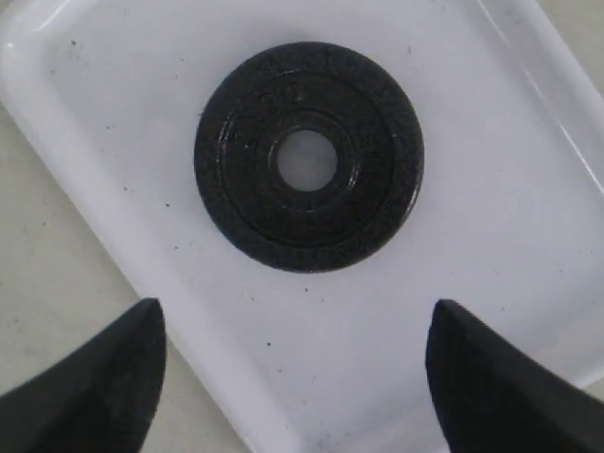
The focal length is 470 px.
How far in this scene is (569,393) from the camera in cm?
8.0

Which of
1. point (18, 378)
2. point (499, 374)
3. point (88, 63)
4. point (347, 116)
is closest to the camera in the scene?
point (499, 374)

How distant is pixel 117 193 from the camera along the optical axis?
214mm

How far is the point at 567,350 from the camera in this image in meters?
0.20

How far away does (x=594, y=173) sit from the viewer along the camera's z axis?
18.5cm

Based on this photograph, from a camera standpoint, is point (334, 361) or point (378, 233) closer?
point (378, 233)

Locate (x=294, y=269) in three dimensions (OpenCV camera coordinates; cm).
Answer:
(-0.3, 1.8, 19.6)

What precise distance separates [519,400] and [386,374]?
0.14m

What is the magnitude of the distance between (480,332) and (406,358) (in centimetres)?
11.4

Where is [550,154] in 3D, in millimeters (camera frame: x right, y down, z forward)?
(98, -29, 187)

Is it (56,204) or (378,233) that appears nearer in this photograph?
(378,233)

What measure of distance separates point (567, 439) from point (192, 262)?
6.80 inches

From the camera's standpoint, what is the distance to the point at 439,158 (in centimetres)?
19.3

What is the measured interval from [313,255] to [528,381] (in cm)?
11.6

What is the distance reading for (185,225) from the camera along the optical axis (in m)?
0.21

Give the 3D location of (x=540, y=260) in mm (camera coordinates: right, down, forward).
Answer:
(97, 14, 195)

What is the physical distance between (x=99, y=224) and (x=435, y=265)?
0.15 m

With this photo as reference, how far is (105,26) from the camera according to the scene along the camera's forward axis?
7.98 inches

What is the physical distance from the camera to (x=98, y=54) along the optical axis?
205mm

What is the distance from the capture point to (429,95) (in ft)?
0.62

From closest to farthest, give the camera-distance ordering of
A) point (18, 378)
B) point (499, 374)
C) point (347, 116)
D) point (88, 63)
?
point (499, 374)
point (347, 116)
point (88, 63)
point (18, 378)

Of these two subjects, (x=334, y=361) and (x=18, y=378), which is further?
(x=18, y=378)

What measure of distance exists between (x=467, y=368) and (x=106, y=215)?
17.4 cm
